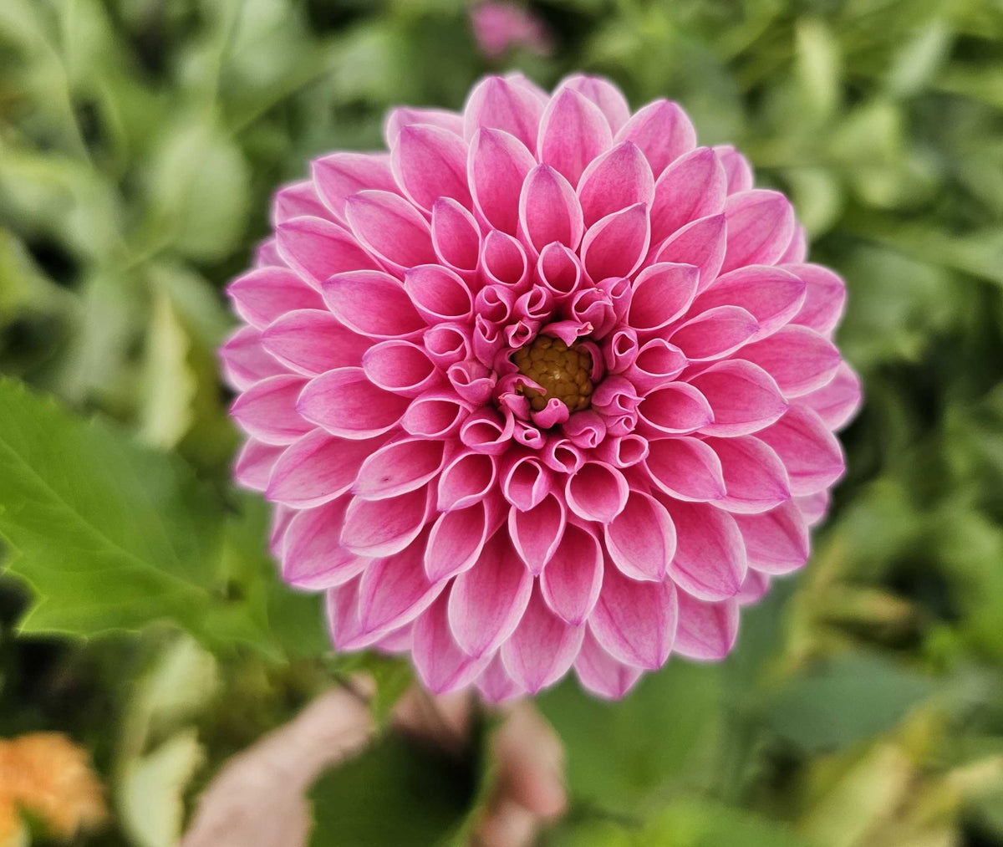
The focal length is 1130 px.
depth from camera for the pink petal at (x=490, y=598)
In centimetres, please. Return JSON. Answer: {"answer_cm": 18.0}
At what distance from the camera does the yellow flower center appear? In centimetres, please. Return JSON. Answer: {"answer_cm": 19.3}
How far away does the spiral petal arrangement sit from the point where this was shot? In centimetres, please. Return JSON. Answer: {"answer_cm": 19.2}
